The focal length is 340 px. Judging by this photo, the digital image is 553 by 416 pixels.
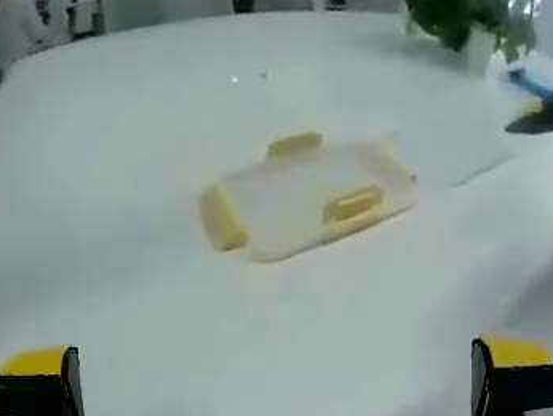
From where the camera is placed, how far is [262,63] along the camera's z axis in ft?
1.954

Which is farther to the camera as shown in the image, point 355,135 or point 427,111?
point 427,111

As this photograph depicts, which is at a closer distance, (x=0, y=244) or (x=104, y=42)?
(x=0, y=244)

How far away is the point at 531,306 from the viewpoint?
21.7 centimetres

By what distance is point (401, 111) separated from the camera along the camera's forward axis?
1.532 ft

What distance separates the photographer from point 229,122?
410 mm

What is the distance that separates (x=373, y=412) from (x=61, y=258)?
25.7 cm

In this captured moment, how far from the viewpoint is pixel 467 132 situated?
43.6cm

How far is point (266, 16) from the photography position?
99.4cm

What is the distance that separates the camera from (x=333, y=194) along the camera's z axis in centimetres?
31.2

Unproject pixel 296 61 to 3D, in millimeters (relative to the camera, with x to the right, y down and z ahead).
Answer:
(39, -281, 609)

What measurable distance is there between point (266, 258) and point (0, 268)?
23.7 cm

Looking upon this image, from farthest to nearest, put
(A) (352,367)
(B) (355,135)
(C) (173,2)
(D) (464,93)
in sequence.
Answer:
(C) (173,2)
(D) (464,93)
(B) (355,135)
(A) (352,367)

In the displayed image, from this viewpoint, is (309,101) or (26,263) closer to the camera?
(26,263)

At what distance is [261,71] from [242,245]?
1.302 ft

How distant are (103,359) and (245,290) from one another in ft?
0.363

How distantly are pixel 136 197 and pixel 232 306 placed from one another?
0.148m

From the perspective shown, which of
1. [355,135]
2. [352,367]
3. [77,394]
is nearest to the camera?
[77,394]

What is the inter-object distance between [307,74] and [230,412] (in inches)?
20.75

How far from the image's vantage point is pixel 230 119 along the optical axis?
1.375 feet

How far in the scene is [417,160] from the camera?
14.43 inches

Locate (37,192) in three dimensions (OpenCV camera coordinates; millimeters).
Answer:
(-255, -13, 296)

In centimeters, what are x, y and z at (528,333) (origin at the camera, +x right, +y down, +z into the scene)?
(19.7, 10.2, 19.8)
